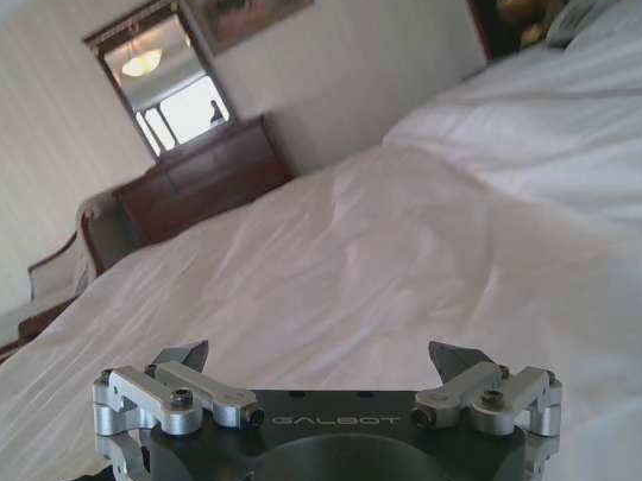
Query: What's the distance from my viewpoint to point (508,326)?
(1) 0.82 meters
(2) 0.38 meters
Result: 2
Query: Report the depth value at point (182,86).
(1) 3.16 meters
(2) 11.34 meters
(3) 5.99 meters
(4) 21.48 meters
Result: 1
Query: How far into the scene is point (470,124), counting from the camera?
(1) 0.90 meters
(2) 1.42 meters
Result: 1
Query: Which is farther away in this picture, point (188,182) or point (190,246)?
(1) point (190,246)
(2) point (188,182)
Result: 2
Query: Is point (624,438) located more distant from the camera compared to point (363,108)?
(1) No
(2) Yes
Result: 1
